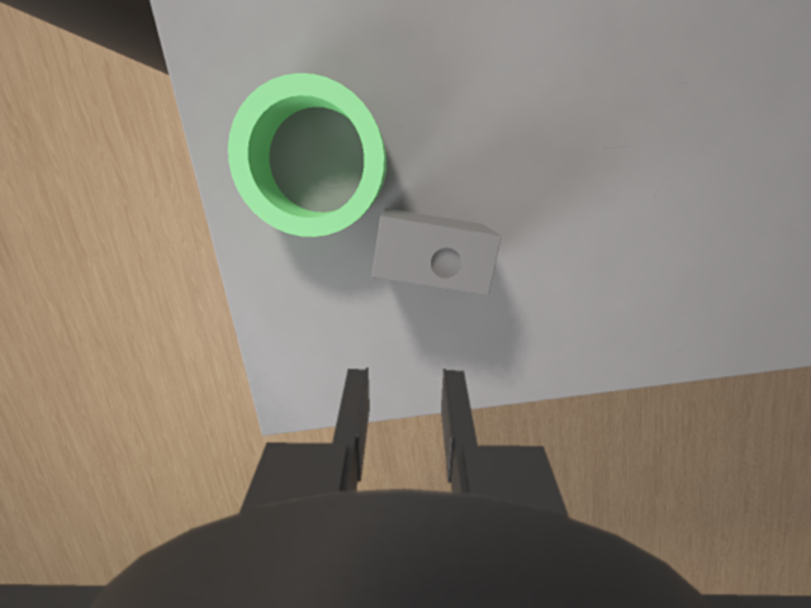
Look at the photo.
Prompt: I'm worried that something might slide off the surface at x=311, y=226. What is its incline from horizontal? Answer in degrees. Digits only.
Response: 0

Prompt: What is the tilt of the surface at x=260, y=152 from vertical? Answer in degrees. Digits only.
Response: 0

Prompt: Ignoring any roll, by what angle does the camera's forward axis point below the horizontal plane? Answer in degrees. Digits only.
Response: 74

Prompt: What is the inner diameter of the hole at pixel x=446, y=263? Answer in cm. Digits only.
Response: 2

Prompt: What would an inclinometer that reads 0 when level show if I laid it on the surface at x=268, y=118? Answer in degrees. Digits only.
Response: 90

